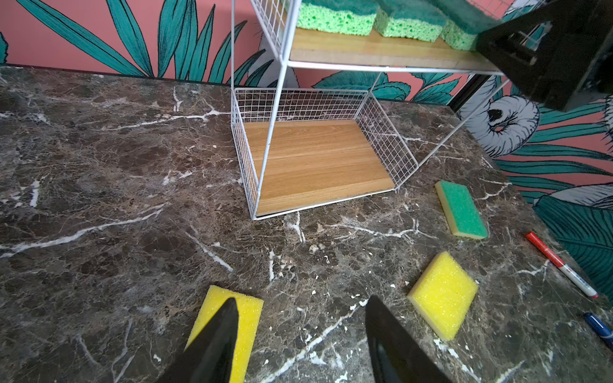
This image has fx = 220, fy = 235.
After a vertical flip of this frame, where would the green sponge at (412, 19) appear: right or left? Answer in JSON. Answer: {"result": "right"}
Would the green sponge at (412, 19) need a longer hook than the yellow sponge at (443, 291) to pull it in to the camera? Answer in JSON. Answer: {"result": "no"}
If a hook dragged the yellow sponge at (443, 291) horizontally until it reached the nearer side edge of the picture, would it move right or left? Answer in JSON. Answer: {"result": "right"}
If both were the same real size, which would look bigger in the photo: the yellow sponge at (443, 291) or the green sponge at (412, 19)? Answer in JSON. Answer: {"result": "the green sponge"}
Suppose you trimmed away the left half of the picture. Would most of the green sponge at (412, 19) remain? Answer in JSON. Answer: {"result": "yes"}
